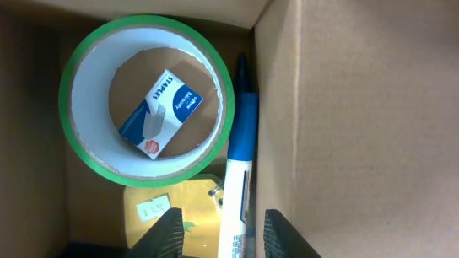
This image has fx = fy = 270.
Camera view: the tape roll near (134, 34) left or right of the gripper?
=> left
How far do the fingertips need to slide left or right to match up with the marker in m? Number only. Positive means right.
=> 0.009
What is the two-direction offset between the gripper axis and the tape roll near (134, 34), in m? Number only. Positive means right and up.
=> -0.048, 0.053
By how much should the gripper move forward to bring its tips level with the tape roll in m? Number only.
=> 0.078
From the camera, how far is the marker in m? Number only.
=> 0.154
